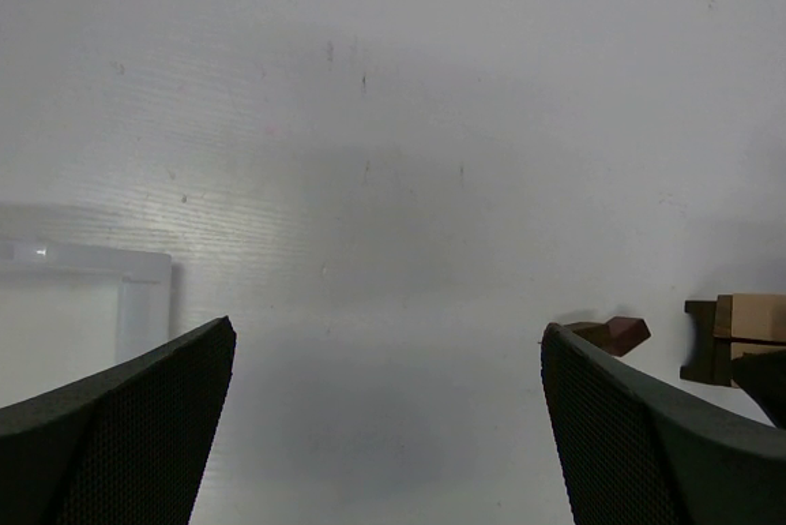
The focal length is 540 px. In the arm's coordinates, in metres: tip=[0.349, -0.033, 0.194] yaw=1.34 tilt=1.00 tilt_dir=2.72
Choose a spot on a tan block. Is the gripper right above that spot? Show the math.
Tan block: pixel (763, 317)
Spot straight below the gripper: (315, 320)
Gap right in the image ≈ 0.277 m
Gap up in the image ≈ 0.003 m
Image right, in the arm's axes = (cos(yaw), sin(yaw)) = (cos(1.34), sin(1.34)) = (0.229, 0.973)
Image up, in the arm's axes = (-sin(yaw), cos(yaw)) = (-0.973, 0.229)
Move = gap right * image right + gap up * image up = 0.277 * (0.229, 0.973) + 0.003 * (-0.973, 0.229) = (0.061, 0.270) m
New position = tip + move = (0.349, -0.033) + (0.061, 0.270) = (0.410, 0.237) m
Distance to move = sqrt(0.061^2 + 0.270^2) = 0.277 m
Lined up (within 0.02 m)? 0.277 >= 0.02, so no
